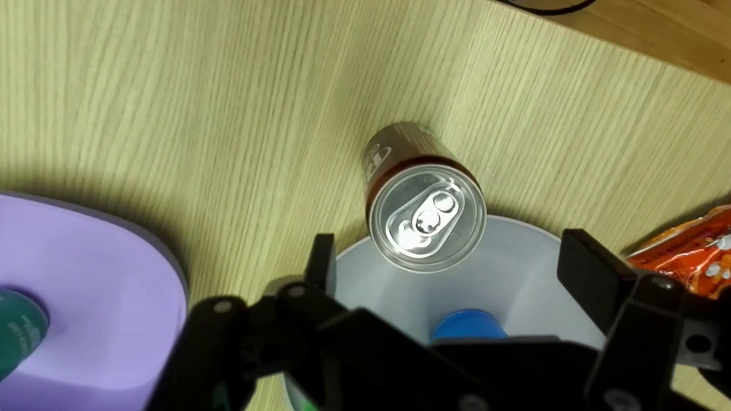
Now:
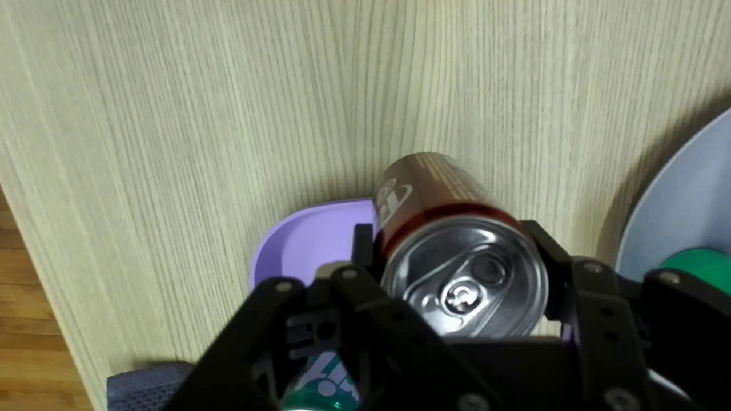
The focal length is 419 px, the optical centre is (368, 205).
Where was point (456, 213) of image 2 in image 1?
moved
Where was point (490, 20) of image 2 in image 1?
[225, 80]
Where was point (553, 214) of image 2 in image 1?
[253, 271]
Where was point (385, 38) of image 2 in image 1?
[120, 56]
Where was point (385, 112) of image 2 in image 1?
[108, 124]
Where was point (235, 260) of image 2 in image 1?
out of view
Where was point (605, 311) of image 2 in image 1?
on the gripper
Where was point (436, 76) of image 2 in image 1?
[165, 110]
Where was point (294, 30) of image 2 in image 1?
[25, 10]
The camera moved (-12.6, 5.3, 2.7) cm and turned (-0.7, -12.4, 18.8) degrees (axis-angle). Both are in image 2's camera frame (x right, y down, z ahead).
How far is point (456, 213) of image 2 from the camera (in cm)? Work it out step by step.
Match in image 1: it moved, so can't triangulate
Depth by eye ~ 13.2 cm
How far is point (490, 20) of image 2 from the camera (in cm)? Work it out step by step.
Match in image 1: (225, 80)
Lens distortion: small
With the camera's turn undone = (225, 80) rotated by (0.7, 12.4, -18.8) degrees = (288, 117)
Disparity in x = 288 - 490 = -202 px
Pixels from centre = 288 - 368 = -80 px
Depth = (focal length * move right - pixels from centre * move ahead) / disparity = (419 * (-12.6) - (-80) * 2.7) / (-202) = (-5279.4 - (-216)) / (-202) = -5063.4 / (-202) = 25.1 cm
